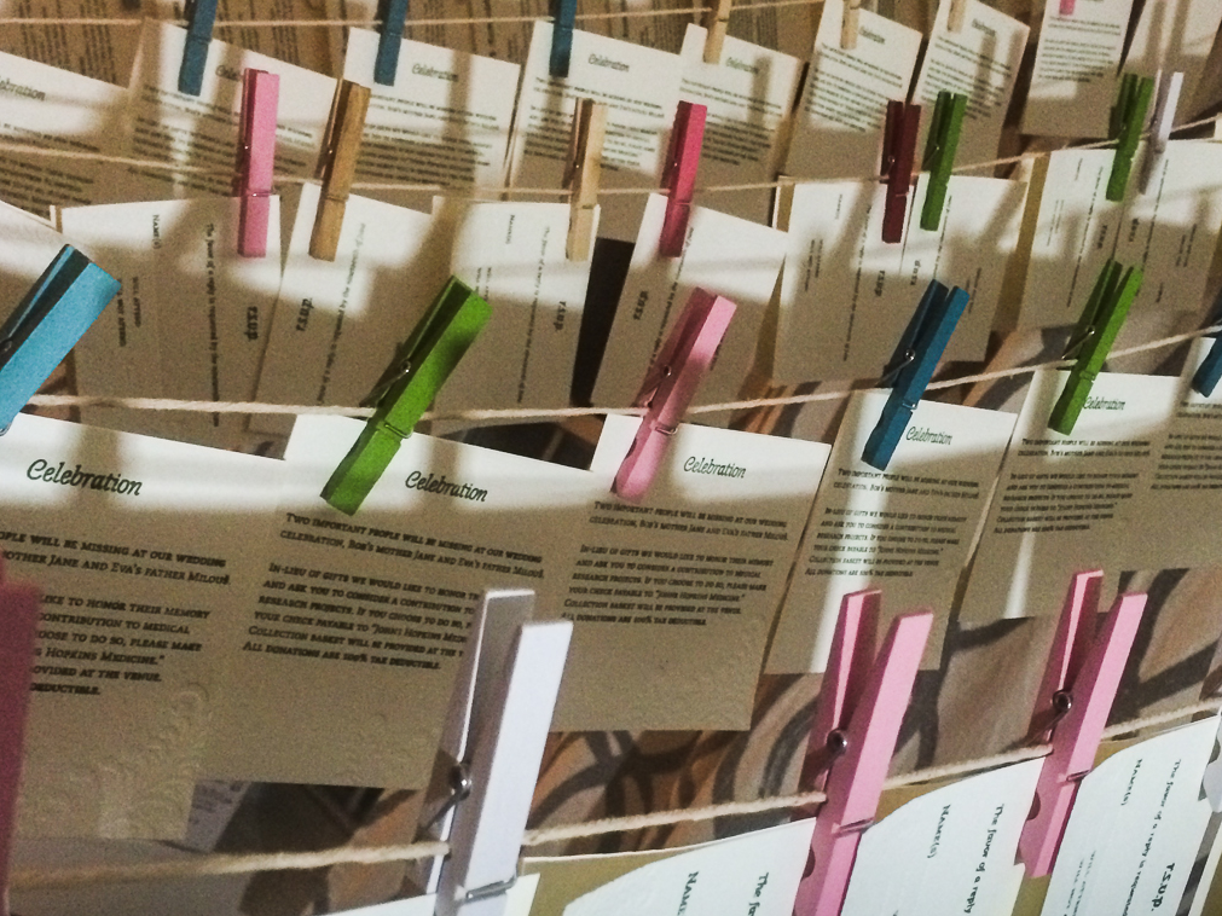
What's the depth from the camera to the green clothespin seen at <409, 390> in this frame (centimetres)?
38.8
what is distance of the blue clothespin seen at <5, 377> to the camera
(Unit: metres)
0.338
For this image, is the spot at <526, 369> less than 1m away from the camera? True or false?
true
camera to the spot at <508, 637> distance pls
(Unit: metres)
0.328
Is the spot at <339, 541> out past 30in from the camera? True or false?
false
